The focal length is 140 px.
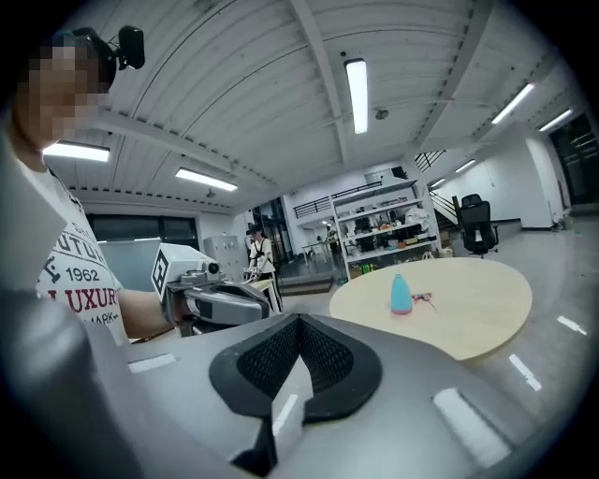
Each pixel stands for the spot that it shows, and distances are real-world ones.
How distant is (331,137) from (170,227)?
4.239 metres

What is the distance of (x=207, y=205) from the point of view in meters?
3.563

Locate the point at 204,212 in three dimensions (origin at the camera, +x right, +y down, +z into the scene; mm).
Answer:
(-2714, -889, 3545)

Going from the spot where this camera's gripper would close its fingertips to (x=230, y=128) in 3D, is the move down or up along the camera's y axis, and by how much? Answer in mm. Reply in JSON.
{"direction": "up", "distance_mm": 1646}

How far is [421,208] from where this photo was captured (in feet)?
8.109

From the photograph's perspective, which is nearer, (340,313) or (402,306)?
(402,306)

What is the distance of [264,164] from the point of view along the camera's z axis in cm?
261.5

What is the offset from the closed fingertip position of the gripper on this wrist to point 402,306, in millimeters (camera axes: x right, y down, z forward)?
(395, 182, 333)

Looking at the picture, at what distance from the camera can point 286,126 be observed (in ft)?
5.830

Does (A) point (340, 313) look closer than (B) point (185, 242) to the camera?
Yes

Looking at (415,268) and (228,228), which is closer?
(415,268)

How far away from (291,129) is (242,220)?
3.757 m

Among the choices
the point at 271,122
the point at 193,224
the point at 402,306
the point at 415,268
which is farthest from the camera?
the point at 193,224

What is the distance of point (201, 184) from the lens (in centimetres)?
258.1

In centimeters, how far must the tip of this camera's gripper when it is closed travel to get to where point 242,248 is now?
490.7

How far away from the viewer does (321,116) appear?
1.676 meters

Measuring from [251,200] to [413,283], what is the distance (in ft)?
14.098

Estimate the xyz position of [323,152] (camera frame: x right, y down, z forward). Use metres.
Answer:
(0.494, -1.919, 2.662)

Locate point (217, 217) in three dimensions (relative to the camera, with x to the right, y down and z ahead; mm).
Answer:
(-2524, -814, 3957)

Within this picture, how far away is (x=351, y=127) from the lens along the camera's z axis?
1989mm

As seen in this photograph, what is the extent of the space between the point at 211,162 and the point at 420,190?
13.191 feet

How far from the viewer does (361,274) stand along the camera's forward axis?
2.714 m

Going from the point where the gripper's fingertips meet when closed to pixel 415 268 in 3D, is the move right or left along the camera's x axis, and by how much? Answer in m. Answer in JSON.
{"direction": "right", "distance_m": 0.823}

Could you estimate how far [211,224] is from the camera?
3.735 metres

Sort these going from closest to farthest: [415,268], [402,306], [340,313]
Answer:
1. [402,306]
2. [340,313]
3. [415,268]

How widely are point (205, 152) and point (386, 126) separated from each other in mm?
3153

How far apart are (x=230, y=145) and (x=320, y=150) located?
1704 mm
